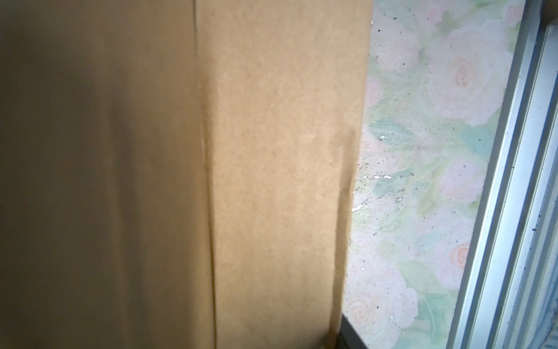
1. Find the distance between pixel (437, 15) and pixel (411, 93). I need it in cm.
7.4
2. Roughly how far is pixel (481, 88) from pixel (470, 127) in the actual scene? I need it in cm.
3.8
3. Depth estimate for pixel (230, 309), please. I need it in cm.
6.4
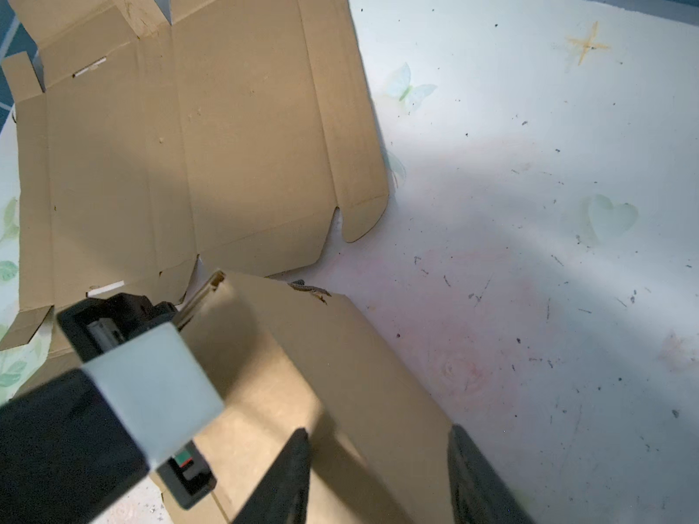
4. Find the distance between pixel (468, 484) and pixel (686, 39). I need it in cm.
34.3
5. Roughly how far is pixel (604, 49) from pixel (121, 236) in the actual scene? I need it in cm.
50.3
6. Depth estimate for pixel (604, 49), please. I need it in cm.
22.8
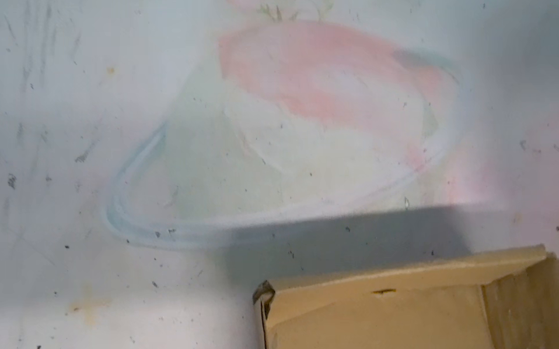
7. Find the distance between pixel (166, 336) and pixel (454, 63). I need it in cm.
28.5
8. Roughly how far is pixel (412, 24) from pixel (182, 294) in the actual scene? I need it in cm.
26.0
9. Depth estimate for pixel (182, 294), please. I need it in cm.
22.7
